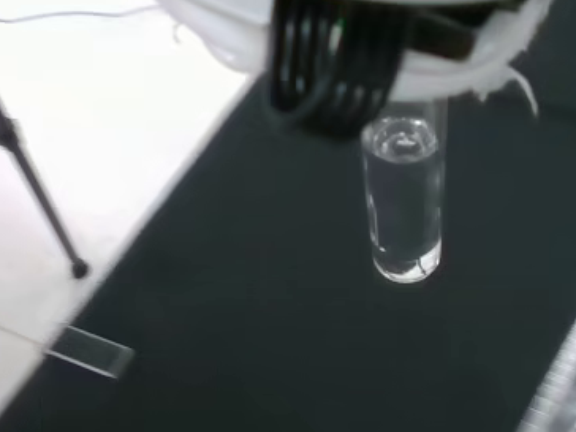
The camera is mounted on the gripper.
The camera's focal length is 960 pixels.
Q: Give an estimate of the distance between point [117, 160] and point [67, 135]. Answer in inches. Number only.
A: 4.9
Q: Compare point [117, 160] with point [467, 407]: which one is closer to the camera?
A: point [467, 407]
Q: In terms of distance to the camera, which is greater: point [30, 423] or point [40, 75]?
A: point [40, 75]
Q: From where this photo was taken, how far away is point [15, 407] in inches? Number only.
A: 18.3
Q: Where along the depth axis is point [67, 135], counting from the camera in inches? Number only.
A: 67.3
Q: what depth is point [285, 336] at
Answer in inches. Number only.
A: 18.5
